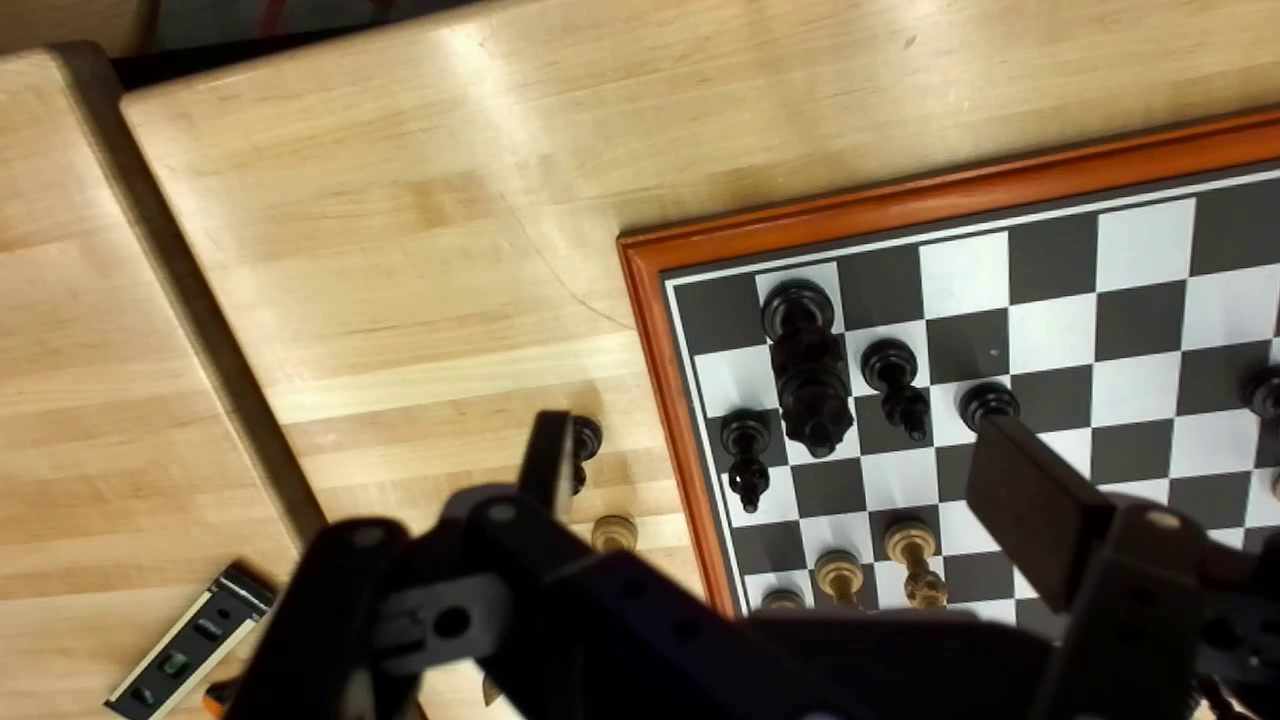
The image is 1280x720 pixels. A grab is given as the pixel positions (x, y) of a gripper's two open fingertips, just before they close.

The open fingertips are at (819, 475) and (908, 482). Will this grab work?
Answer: No

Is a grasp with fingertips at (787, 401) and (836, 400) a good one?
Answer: No

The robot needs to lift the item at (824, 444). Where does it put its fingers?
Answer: [[754, 398], [870, 380]]

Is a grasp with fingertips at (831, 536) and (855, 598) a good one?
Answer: Yes

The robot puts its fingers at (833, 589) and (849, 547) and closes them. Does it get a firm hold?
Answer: Yes

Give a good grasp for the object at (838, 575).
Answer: [[795, 545], [881, 593]]

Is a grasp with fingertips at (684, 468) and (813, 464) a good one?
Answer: Yes

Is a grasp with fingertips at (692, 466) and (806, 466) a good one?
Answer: Yes

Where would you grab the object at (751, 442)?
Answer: [[715, 470], [781, 465]]

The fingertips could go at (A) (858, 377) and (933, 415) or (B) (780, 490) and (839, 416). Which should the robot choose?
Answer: A

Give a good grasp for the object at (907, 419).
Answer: [[874, 427], [923, 359]]

